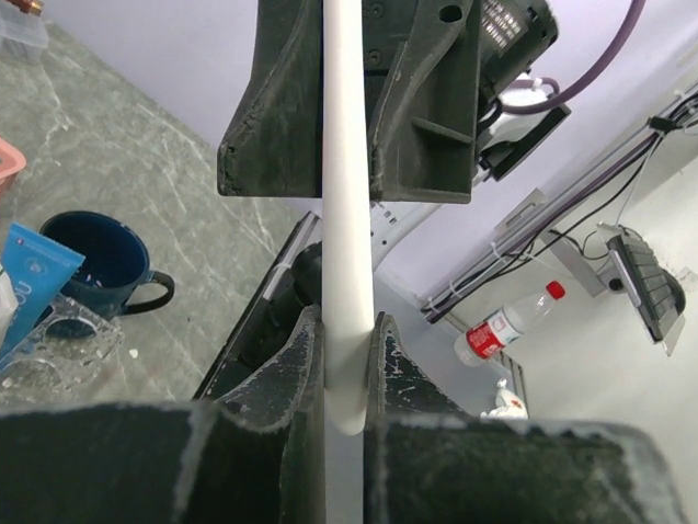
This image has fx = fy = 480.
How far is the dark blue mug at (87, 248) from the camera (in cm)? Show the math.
Physical size ≈ 11.6 cm
Edges: (59, 213), (139, 312)
Size in the image = √((139 − 59)² + (312 − 213)²) = 127 px
Depth = focal length × physical size ÷ size in the image = 480 × 11.6 ÷ 127 = 43.8 cm
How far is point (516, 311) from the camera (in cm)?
82.9
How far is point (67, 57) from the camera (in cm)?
69.2
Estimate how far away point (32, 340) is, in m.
0.333
